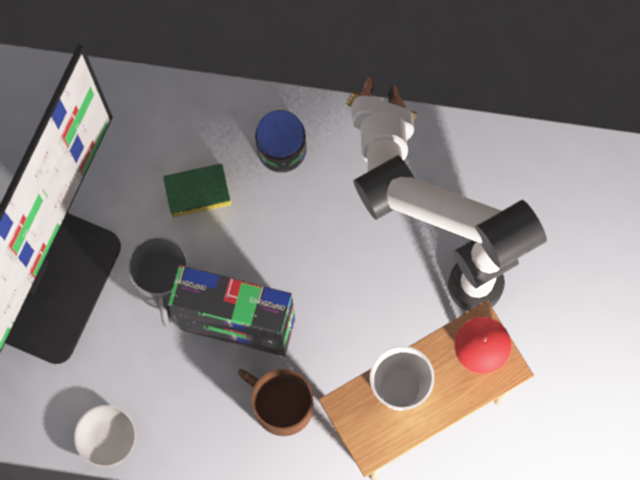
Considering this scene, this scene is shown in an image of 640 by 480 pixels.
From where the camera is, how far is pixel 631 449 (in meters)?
2.614

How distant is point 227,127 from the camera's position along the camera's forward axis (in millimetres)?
2734

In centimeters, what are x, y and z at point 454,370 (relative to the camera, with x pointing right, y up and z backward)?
(18.3, -17.8, -241.0)

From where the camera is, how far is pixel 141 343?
2.657 m

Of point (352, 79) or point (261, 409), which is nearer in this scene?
point (261, 409)

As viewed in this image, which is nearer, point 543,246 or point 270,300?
point 270,300

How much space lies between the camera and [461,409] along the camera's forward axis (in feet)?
7.867

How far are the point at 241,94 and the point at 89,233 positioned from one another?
1.050ft

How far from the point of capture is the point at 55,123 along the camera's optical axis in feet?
7.756

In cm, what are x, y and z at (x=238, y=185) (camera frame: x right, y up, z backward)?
(-12.5, 8.4, -271.2)

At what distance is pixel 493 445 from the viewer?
261.7 centimetres

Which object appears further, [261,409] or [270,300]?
[261,409]

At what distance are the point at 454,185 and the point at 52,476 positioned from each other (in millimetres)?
1171

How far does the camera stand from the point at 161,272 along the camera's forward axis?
2.678 m

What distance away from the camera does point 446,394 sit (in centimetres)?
240.3

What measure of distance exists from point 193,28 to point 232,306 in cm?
131.4

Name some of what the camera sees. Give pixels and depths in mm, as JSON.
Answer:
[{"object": "monitor", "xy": [42, 231], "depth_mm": 2525}]

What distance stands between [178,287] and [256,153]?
0.339m
